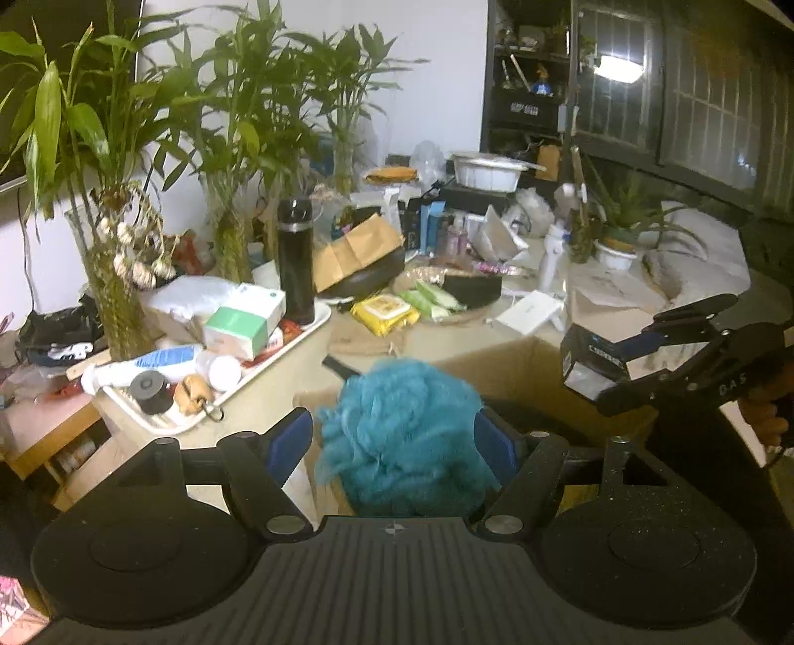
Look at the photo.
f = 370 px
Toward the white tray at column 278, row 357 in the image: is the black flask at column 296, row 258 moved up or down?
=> down
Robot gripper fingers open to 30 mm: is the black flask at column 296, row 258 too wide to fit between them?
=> yes
